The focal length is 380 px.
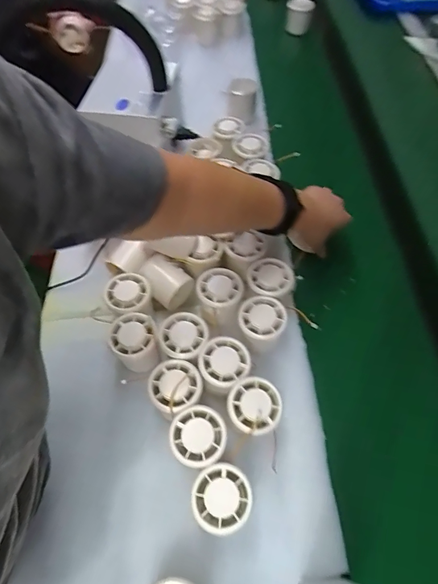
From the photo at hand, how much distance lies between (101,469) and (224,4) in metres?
0.999

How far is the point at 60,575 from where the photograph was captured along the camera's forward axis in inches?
14.02

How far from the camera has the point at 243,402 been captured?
38.6cm

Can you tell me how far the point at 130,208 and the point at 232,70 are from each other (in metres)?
0.789

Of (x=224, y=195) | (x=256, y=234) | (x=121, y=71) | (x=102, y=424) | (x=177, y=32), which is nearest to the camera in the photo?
(x=224, y=195)

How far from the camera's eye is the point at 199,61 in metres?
0.956

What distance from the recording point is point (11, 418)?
0.183 metres

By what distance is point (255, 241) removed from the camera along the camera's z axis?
50.0 centimetres

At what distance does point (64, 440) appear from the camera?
1.345 feet

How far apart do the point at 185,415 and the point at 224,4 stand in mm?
947

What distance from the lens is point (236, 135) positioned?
0.620 metres

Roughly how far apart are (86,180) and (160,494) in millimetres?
330

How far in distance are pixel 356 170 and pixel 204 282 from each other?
3.288 feet

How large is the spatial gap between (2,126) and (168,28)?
0.851 meters

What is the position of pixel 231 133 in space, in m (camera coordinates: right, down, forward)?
(0.021, -0.260, 0.622)

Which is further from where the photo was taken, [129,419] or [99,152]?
[129,419]

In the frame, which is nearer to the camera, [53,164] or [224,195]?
[53,164]

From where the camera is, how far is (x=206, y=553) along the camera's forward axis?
37.3 cm

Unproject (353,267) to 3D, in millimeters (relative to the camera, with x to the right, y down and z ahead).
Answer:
(196, -35, 551)

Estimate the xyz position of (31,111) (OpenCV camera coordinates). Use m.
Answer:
(-0.091, -0.088, 0.184)

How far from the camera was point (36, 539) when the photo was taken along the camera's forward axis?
367 mm

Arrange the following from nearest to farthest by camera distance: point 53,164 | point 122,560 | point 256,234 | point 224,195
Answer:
point 53,164, point 224,195, point 122,560, point 256,234

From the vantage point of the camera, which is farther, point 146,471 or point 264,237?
point 264,237
